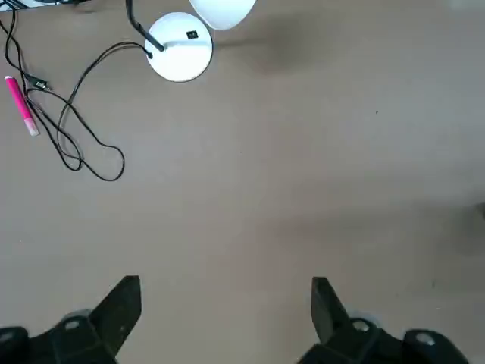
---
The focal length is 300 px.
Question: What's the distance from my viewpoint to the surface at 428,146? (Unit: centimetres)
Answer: 62

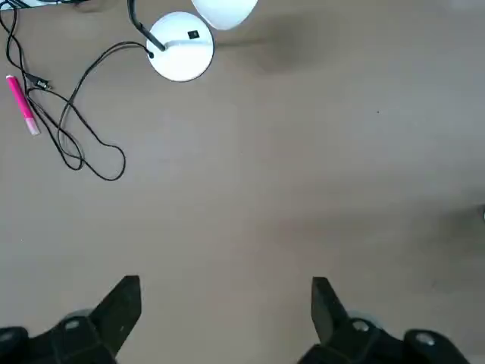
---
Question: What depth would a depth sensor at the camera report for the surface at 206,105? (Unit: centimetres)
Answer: 63

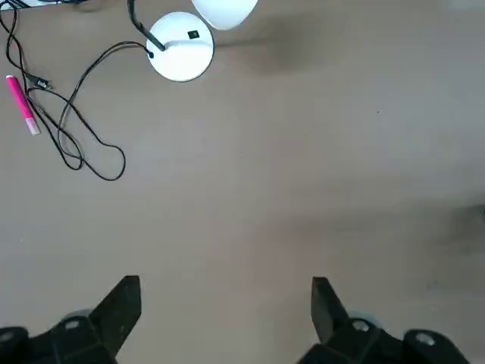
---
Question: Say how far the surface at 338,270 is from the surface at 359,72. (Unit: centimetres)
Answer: 43

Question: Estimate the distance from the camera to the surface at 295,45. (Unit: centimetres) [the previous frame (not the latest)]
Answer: 61

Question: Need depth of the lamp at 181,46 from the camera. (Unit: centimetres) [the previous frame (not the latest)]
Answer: 60

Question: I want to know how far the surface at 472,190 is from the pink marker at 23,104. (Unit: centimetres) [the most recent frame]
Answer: 98

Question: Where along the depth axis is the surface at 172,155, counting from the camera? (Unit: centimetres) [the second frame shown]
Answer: 64

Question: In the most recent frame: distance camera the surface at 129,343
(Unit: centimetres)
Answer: 67

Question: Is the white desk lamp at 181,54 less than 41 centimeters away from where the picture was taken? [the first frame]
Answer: No

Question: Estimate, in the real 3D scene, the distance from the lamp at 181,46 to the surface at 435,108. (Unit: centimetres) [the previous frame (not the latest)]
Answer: 55

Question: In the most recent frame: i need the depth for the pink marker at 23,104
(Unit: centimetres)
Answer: 62

